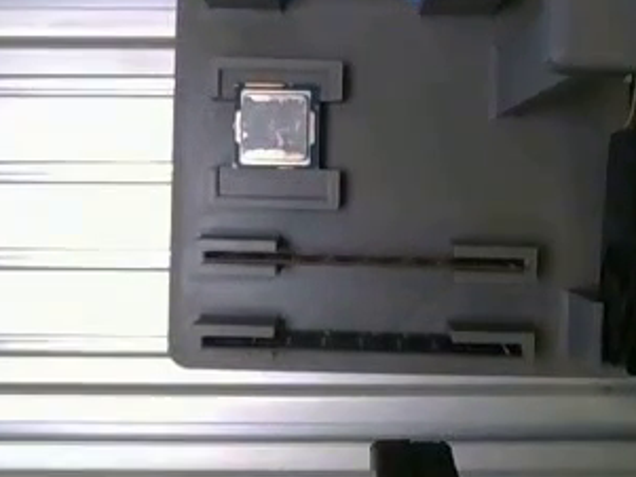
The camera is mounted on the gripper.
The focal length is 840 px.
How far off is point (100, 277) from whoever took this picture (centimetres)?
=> Roughly 38.3cm.
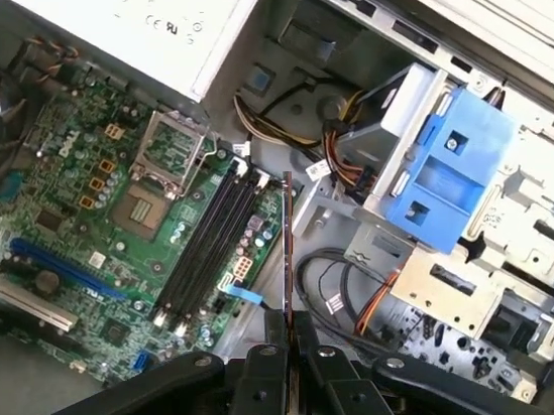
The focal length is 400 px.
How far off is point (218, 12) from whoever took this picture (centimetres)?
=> Roughly 21.1cm.
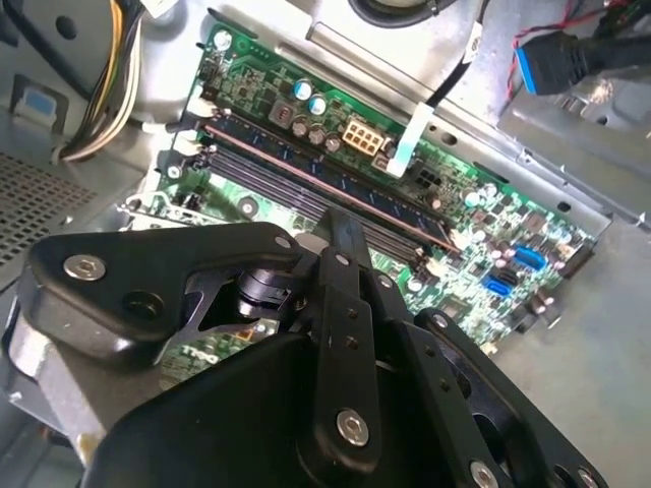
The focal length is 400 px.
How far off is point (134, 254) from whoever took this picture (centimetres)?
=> Roughly 7.9cm.
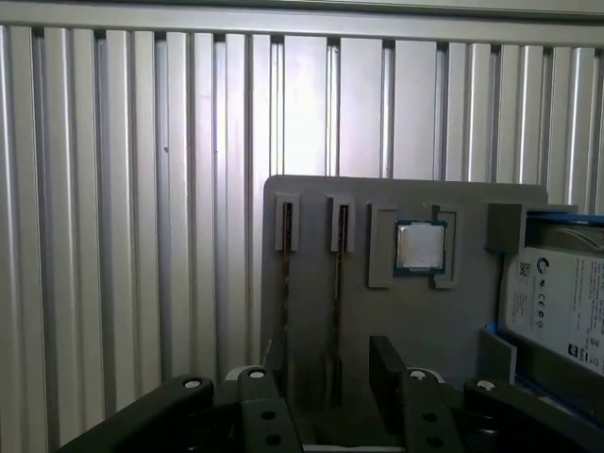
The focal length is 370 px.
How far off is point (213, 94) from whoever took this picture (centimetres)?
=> Roughly 25.7cm.
